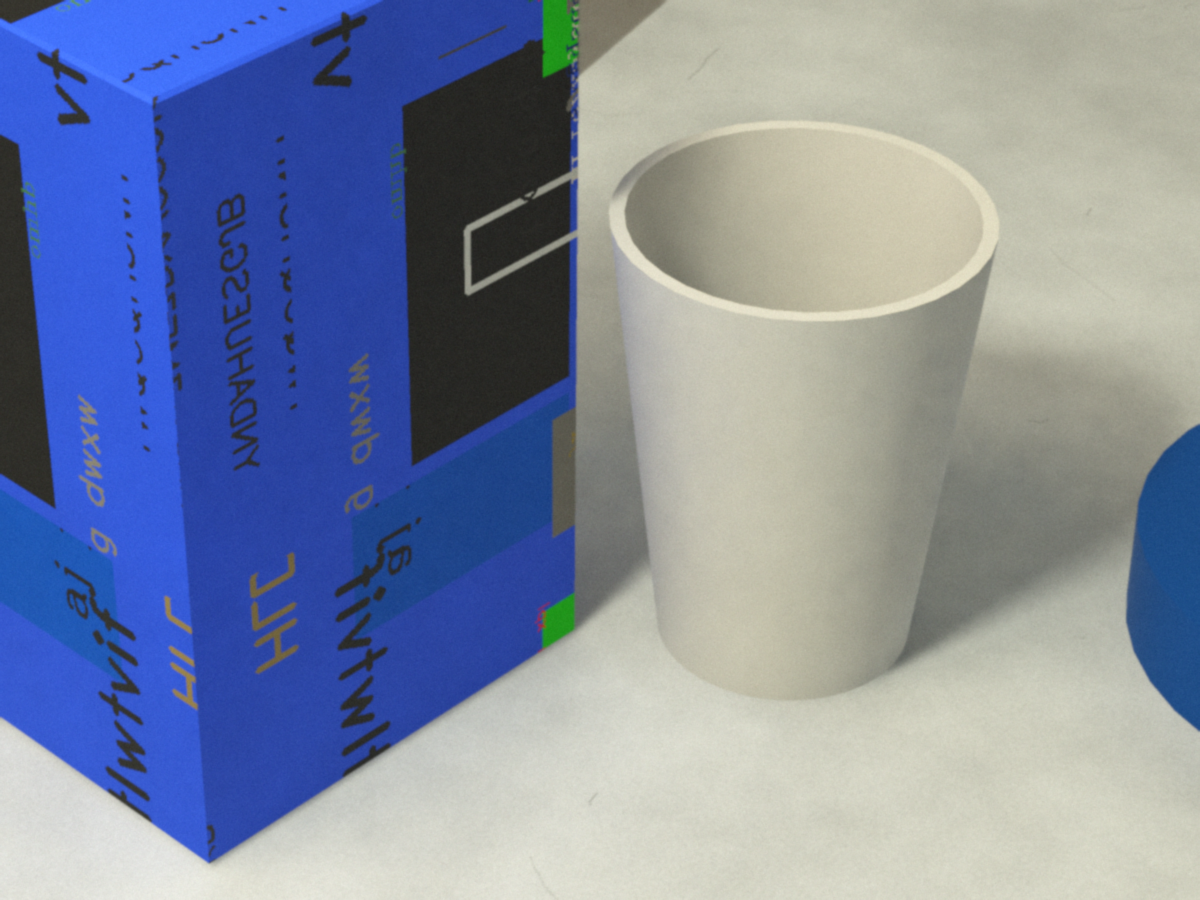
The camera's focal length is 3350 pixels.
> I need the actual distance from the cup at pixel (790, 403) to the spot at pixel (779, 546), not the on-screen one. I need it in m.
0.037 m
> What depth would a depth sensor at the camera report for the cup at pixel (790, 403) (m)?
0.628 m
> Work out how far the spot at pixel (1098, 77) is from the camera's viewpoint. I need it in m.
0.899 m
